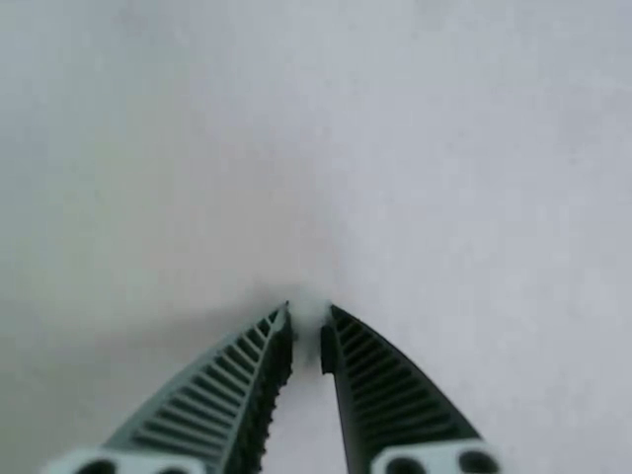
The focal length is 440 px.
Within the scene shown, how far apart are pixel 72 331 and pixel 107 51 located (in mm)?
94

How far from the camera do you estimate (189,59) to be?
0.493 ft

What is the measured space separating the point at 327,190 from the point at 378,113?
0.106ft

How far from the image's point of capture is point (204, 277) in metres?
0.152

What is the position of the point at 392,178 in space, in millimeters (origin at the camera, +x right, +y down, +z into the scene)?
(27, -21, 157)

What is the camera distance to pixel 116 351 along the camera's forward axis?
5.93 inches

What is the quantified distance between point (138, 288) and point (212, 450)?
0.082m

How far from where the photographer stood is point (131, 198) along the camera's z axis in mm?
150

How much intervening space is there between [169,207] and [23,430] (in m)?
0.089

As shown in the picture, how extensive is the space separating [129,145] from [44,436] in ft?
0.335

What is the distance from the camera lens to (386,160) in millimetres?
156

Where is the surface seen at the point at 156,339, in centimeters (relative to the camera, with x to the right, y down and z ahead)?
(-5.4, 3.4, 15.2)

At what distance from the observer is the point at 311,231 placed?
0.155 m

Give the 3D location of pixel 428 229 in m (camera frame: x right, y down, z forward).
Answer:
(0.039, -0.003, 0.158)

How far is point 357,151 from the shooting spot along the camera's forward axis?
0.156 m

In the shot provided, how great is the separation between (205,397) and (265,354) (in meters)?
0.020

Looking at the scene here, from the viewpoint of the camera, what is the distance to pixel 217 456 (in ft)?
0.272

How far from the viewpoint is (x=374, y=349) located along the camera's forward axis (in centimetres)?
11.0
